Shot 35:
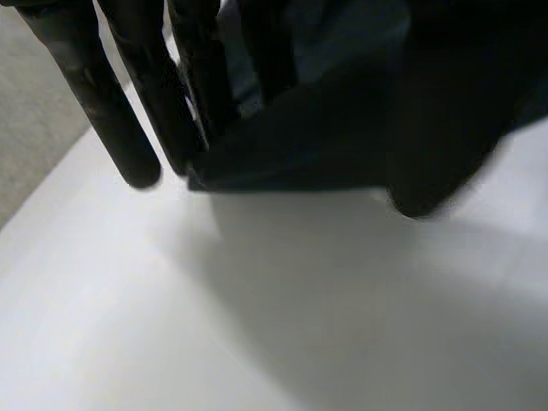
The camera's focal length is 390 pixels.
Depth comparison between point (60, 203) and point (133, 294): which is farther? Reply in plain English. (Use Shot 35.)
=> The more distant is point (60, 203).
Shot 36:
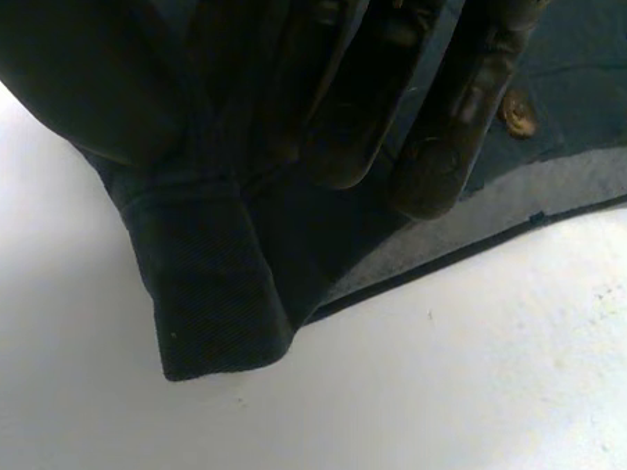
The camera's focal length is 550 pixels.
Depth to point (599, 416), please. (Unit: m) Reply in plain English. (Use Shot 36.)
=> About 0.196 meters.
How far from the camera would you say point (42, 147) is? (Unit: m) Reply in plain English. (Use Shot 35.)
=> It's roughly 0.508 meters from the lens.
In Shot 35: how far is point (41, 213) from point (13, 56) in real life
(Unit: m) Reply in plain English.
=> Looks like 0.204 meters.
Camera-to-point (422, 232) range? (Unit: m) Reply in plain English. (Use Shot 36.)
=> Estimated at 0.195 meters.
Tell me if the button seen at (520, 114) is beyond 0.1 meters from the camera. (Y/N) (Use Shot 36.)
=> Y
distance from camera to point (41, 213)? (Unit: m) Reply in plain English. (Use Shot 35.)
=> Roughly 0.433 meters.
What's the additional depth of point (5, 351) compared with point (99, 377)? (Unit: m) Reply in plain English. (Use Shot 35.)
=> 0.082 meters more distance.
